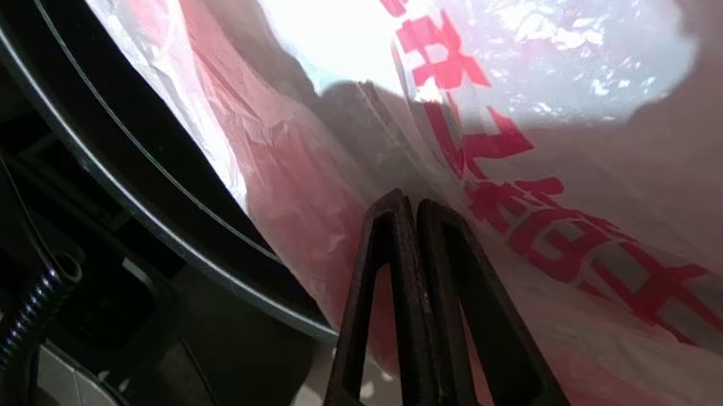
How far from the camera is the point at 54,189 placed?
1.279 ft

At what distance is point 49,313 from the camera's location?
315 millimetres

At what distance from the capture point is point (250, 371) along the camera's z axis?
0.468 metres

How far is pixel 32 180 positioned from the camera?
38.2 cm

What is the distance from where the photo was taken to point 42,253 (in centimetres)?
29.8

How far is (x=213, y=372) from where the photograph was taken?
0.417 metres

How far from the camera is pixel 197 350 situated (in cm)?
40.2
